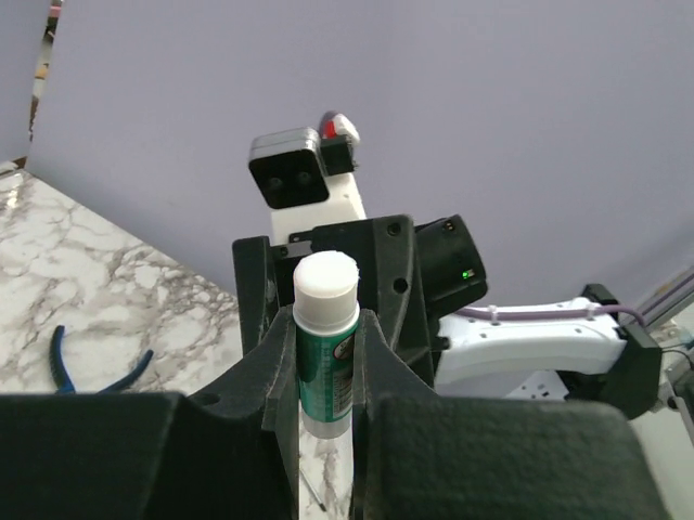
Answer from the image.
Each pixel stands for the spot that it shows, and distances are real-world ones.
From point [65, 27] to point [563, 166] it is 0.789 meters.
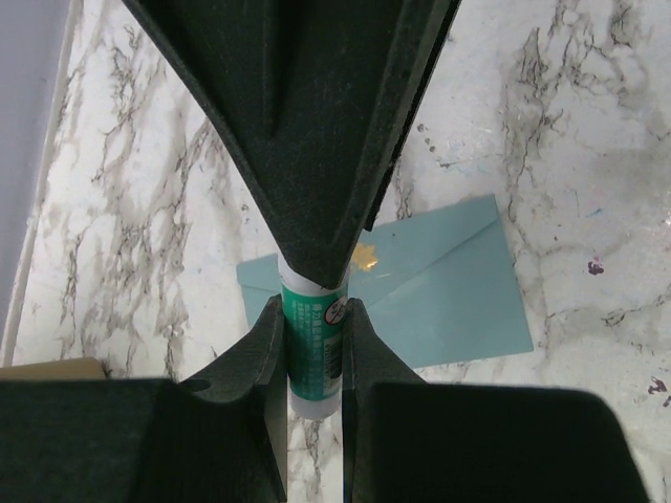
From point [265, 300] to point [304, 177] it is 0.280 meters.
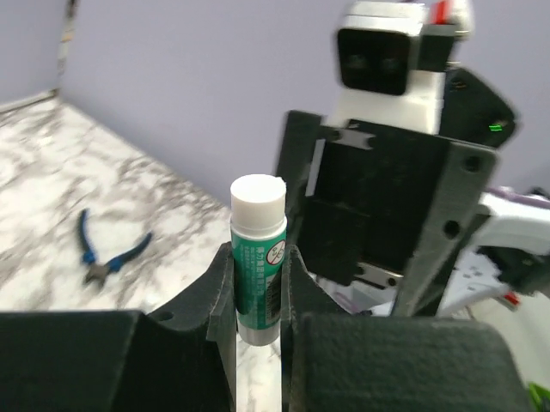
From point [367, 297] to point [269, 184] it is 0.816 meters.
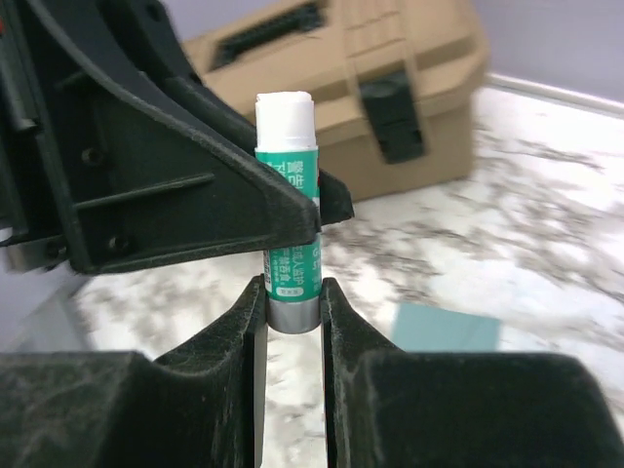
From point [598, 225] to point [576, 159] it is 0.095 meters.
